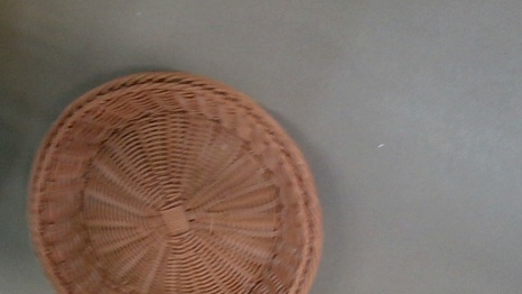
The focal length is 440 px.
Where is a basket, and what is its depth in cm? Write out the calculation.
Location: (174, 205)
Opposite edges: (30, 218), (320, 218)
Apparent span = 320 - 30 = 290 px
Real span: about 28.8 cm
Distance = focal length * real span / apparent span = 440 * 28.8 / 290 = 43.7 cm
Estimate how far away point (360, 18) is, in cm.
38.6
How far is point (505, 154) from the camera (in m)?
0.391
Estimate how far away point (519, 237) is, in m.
0.407
